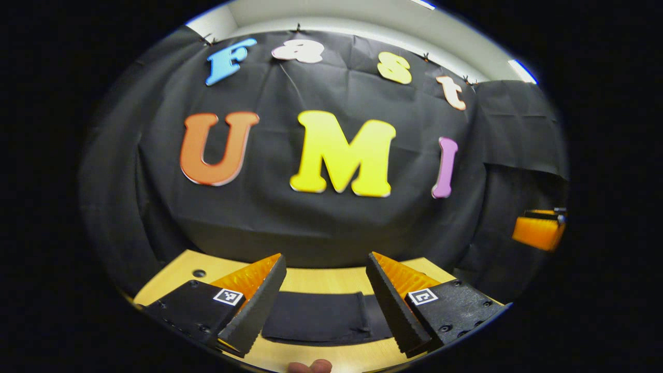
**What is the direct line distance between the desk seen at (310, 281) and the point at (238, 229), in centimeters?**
28.7 cm

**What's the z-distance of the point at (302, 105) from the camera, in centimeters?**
41.6 cm

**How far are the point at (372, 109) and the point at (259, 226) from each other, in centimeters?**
53.1 cm

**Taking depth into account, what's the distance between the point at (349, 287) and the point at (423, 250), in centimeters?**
38.0 cm

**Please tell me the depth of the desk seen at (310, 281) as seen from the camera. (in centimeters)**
45.2 cm

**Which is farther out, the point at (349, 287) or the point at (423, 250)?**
the point at (423, 250)

